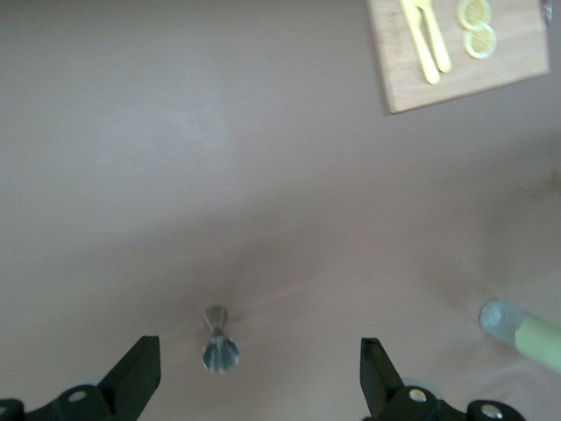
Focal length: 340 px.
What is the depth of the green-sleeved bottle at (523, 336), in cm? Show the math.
Physical span ~ 7.0 cm
Opposite edges: (517, 349), (535, 315)
Span in pixels = sqrt((535 - 517)**2 + (349 - 315)**2) = 38 px
Depth = focal length * physical span / span in pixels = 340 * 7.0 / 38 = 62.6 cm
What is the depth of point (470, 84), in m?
0.582
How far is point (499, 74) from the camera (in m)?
0.594
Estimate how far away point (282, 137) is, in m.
0.529
